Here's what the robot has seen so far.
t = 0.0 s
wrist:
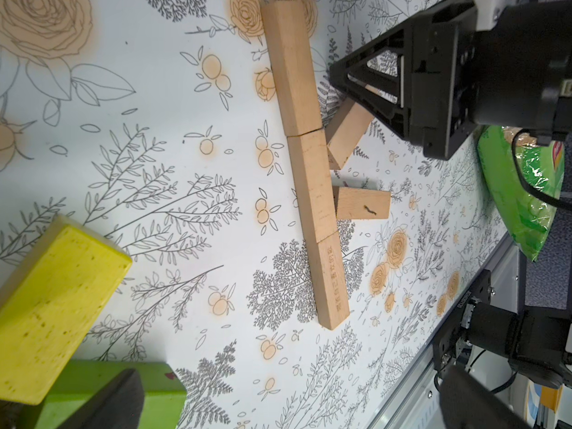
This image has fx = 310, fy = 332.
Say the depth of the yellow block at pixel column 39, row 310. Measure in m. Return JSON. {"value_m": 0.11}
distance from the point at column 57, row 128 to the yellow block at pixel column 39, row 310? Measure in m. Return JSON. {"value_m": 0.07}
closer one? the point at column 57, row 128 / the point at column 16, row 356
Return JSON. {"value": "point at column 16, row 356"}
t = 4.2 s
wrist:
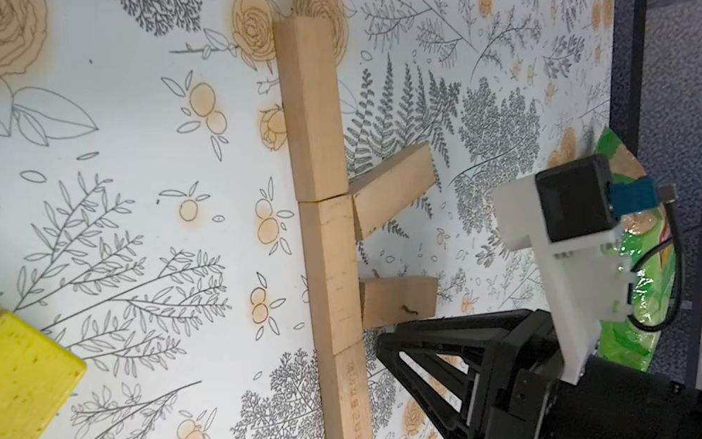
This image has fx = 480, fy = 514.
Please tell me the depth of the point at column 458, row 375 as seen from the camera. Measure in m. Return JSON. {"value_m": 0.26}
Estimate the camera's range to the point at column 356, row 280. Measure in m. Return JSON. {"value_m": 0.25}
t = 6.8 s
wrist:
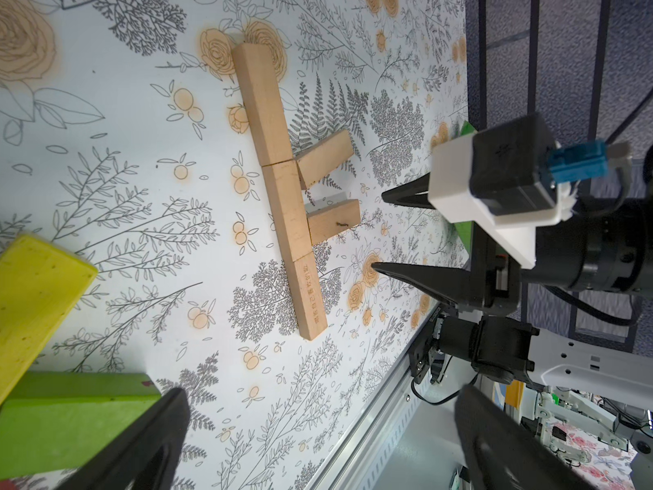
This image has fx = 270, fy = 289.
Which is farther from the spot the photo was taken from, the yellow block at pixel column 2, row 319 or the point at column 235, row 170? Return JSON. {"value": "point at column 235, row 170"}
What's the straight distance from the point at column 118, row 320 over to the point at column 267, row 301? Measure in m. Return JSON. {"value_m": 0.10}
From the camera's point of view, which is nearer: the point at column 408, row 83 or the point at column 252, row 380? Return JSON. {"value": "point at column 252, row 380"}
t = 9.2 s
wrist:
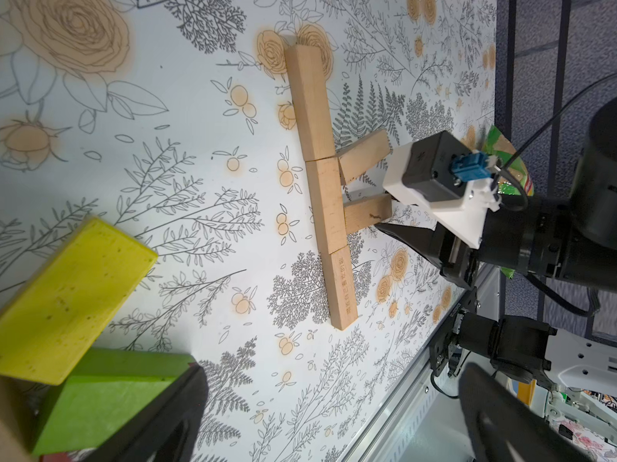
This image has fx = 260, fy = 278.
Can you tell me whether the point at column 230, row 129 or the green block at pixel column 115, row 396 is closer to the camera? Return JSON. {"value": "green block at pixel column 115, row 396"}
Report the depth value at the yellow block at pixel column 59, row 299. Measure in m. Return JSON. {"value_m": 0.11}
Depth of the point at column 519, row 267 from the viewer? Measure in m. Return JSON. {"value_m": 0.19}
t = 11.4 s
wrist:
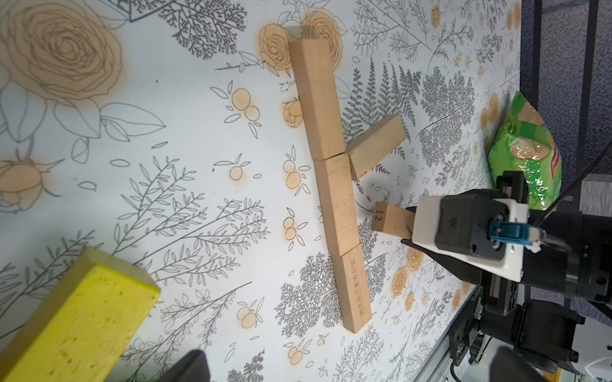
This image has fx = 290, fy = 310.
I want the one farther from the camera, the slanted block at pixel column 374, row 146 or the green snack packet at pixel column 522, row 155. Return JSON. {"value": "green snack packet"}
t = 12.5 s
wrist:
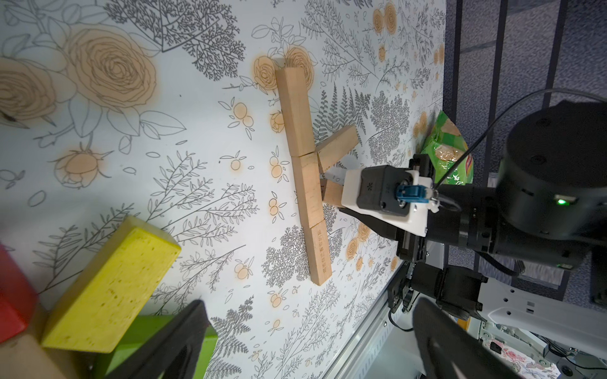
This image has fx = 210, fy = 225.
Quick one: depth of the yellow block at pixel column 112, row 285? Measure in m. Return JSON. {"value_m": 0.11}
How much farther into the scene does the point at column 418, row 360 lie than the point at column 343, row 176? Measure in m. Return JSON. {"value_m": 0.38}
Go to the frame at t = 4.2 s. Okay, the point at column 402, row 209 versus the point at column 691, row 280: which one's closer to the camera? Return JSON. {"value": "point at column 402, row 209"}
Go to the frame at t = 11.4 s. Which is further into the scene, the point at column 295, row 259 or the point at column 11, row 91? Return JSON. {"value": "point at column 295, row 259"}
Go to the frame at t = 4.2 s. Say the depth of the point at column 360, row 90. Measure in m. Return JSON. {"value_m": 0.27}
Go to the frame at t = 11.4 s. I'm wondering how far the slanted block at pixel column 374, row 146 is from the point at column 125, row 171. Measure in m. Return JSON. {"value_m": 0.17}
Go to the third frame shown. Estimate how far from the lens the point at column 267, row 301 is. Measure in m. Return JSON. {"value_m": 0.23}
